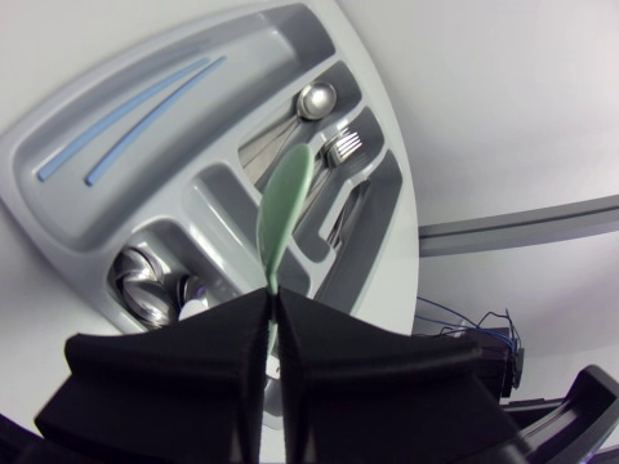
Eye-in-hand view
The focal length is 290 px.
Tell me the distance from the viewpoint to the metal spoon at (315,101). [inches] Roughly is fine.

Approximately 12 inches

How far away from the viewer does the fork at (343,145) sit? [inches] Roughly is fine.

Approximately 14 inches

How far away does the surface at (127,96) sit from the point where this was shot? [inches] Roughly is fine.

Approximately 6 inches

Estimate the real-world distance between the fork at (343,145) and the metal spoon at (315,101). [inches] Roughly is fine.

Approximately 3 inches

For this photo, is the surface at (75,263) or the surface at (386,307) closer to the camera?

The surface at (75,263)

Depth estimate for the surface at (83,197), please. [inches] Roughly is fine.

Approximately 5 inches

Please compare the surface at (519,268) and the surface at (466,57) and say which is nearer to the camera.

The surface at (466,57)

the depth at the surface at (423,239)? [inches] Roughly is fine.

Approximately 25 inches

